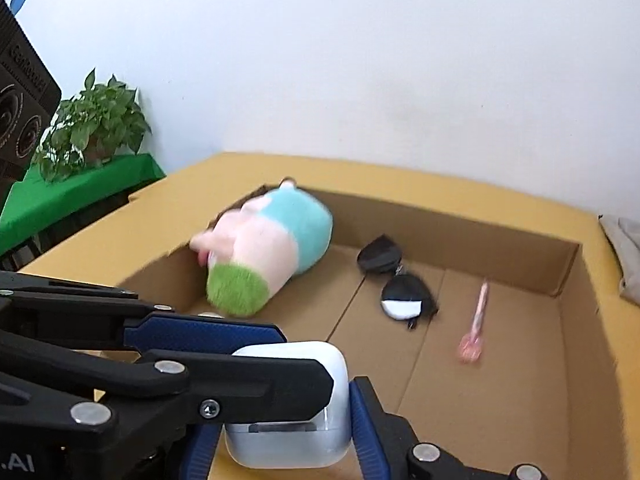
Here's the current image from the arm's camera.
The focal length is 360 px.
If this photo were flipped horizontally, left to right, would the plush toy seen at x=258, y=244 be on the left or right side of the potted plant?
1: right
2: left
2

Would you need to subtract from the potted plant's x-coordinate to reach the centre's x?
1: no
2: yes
1

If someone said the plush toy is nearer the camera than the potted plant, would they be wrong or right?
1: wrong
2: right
2

